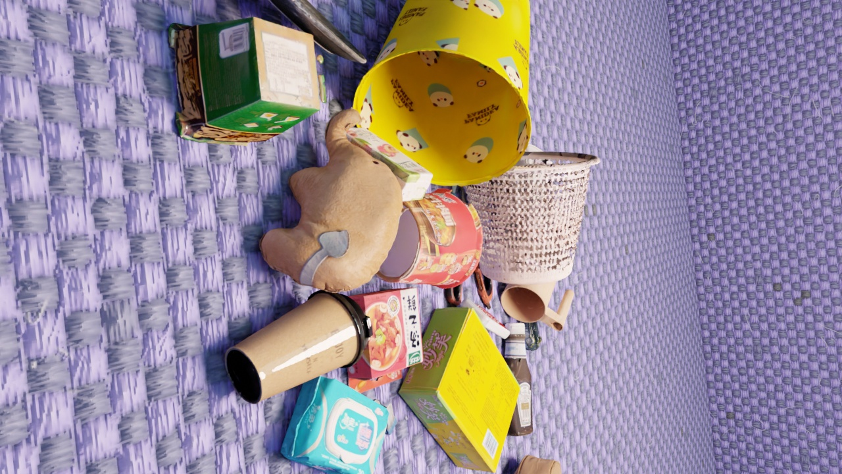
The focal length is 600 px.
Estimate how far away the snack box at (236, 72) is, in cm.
60.2
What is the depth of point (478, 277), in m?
1.01
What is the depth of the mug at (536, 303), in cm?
111.9
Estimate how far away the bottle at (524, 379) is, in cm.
108.4
